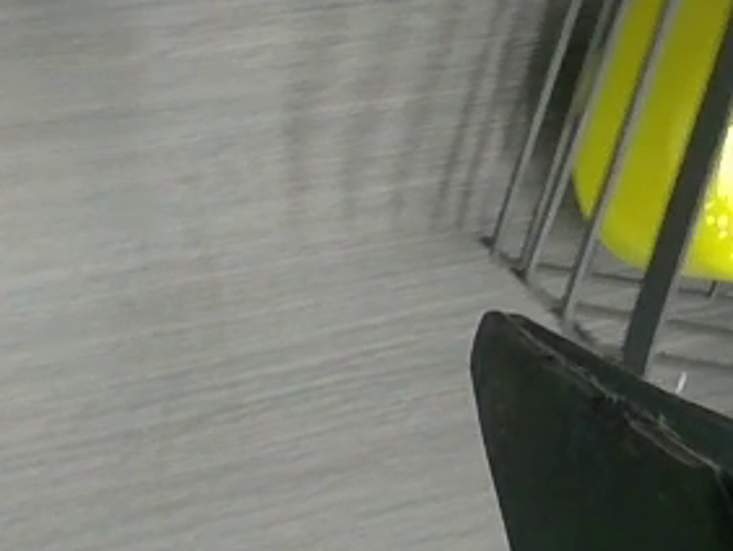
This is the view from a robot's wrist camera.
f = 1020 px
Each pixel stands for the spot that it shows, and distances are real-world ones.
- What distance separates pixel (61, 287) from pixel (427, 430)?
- About 0.154 meters.
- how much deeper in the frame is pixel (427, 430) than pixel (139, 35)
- It's 0.103 meters deeper.
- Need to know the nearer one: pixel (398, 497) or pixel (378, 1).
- Closer: pixel (378, 1)
